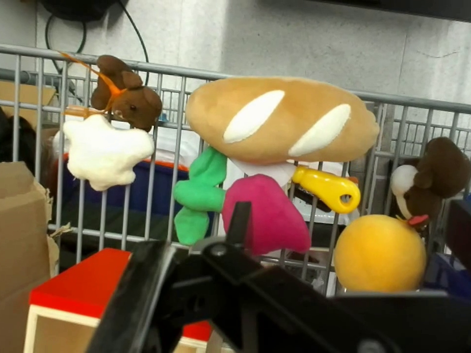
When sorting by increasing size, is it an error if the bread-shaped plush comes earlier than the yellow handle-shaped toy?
yes

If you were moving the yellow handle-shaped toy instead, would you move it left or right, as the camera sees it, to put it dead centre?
left

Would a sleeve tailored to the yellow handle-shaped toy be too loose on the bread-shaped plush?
no

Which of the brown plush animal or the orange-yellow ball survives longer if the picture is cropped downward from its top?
the orange-yellow ball

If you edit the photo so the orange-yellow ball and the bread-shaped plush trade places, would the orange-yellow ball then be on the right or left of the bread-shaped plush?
left

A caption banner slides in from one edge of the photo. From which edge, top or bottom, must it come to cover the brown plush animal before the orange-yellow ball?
top

